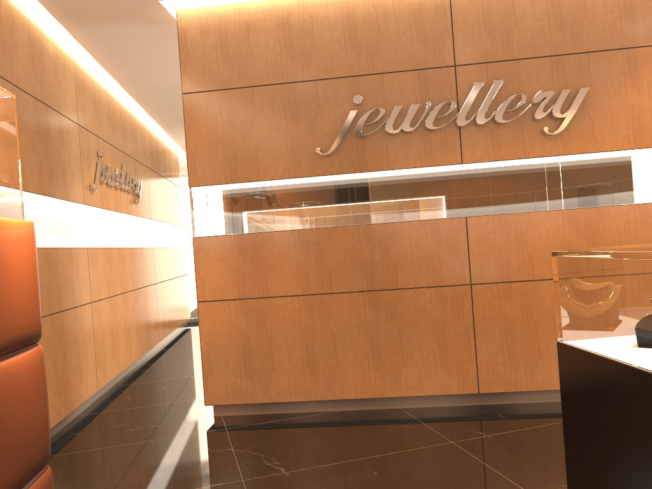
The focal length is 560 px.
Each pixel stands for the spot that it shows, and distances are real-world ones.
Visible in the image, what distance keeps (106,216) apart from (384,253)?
3.22 metres

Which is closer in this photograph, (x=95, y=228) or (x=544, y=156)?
(x=544, y=156)

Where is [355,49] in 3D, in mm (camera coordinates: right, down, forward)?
(229, -1508, 4362)

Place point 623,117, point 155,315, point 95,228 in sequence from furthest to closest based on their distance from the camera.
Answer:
point 155,315, point 95,228, point 623,117

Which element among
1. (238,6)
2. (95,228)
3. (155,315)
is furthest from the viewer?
(155,315)

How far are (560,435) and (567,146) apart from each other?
2066 millimetres

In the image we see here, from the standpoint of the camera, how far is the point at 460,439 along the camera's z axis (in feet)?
11.9

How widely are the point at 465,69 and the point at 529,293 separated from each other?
69.3 inches

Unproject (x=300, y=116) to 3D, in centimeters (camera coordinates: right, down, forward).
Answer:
(-20, -100, 441)

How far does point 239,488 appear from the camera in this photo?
313 cm

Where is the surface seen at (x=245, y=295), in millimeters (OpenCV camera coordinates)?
(-637, 400, 4464)

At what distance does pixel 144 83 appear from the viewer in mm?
6494

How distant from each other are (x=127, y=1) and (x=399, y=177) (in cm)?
251

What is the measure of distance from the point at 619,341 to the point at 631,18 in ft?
10.7

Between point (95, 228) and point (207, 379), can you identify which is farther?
point (95, 228)

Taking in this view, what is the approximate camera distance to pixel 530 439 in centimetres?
356

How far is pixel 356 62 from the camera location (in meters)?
4.36

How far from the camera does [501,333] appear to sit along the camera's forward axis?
4.27 metres

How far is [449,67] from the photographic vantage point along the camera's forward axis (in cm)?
429

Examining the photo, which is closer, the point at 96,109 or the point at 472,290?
the point at 472,290

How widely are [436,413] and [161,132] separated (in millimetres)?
6911

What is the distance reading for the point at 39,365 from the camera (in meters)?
2.19

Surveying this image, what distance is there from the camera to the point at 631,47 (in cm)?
416
